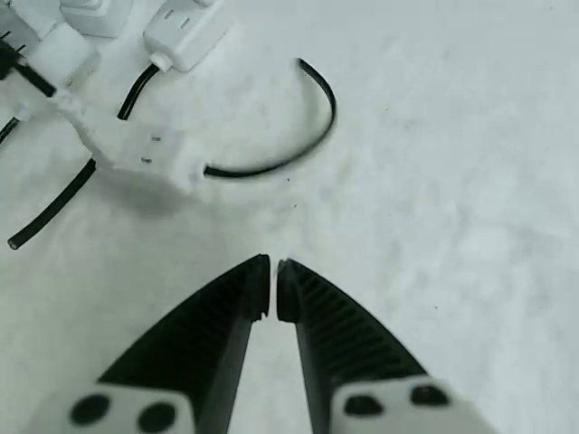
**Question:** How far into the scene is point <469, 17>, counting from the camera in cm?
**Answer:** The depth at point <469, 17> is 23.1 cm.

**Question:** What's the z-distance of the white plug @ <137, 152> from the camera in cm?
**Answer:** The z-distance from the camera to the white plug @ <137, 152> is 18.8 cm.

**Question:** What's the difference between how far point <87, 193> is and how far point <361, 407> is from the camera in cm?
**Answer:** Measured from the camera, point <87, 193> sits behind point <361, 407> by 14.9 cm.

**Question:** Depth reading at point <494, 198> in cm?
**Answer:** The depth of point <494, 198> is 19.9 cm.

